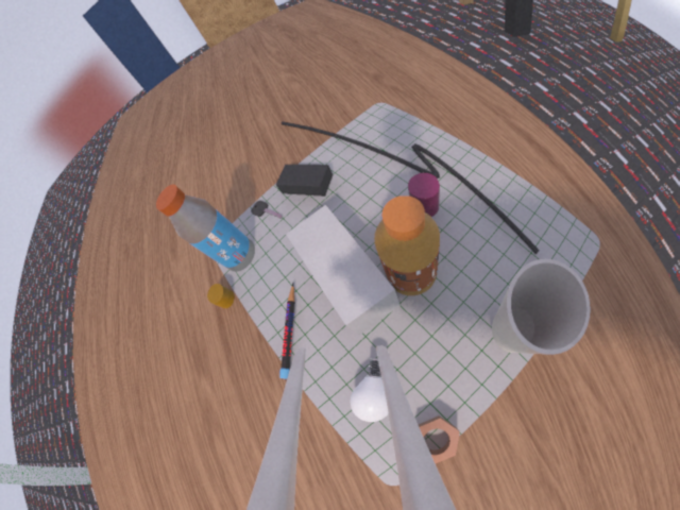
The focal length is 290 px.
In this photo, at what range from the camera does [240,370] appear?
11.89 inches

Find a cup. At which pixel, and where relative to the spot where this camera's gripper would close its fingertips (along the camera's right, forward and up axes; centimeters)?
[542, 310], offset (18.3, 7.1, -0.2)

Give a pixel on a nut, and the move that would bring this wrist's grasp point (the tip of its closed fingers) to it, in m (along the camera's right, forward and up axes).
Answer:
(453, 442), offset (0.096, 0.055, -0.112)

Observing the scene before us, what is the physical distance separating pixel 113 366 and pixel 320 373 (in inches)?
14.98

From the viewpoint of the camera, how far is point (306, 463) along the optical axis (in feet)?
0.788

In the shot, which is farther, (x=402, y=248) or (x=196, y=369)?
(x=196, y=369)

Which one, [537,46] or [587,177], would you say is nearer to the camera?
[587,177]

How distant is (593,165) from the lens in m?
0.903

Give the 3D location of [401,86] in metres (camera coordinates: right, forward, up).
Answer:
(0.104, 0.428, 0.286)

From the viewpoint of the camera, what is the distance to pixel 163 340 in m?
0.350

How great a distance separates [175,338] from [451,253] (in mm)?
367

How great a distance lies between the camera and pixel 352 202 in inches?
13.88

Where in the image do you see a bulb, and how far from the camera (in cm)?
[370, 395], 22.2 cm

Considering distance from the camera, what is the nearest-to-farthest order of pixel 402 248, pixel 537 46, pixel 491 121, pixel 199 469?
1. pixel 402 248
2. pixel 199 469
3. pixel 491 121
4. pixel 537 46

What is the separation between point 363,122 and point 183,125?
0.481 metres

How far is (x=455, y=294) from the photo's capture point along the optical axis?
273mm

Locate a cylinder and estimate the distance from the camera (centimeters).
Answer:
[425, 191], 28.4 centimeters

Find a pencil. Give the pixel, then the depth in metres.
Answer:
(288,335), 0.294 metres

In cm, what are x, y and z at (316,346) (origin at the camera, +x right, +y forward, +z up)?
(-2.5, 29.1, -9.6)

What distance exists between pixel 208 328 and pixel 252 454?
16.4 centimetres

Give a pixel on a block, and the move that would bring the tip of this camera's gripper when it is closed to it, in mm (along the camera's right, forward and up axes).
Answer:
[343, 271], offset (3, 112, 34)

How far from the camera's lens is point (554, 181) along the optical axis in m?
0.287

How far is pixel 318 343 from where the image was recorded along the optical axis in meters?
0.291
